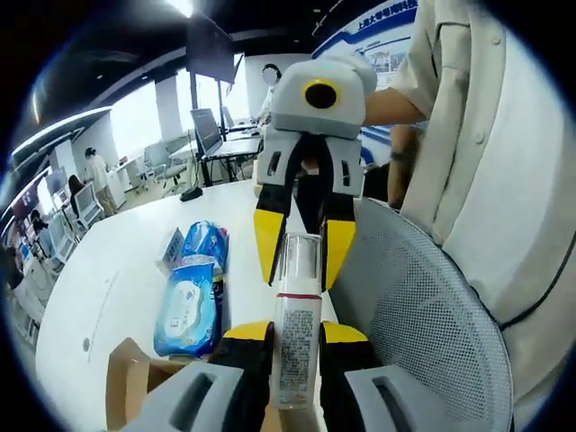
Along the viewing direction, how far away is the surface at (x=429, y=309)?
18.0 centimeters
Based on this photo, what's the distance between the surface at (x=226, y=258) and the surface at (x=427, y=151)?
42.5 centimeters
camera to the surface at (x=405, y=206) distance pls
24.9 centimeters
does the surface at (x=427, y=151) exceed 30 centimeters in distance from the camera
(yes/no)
no
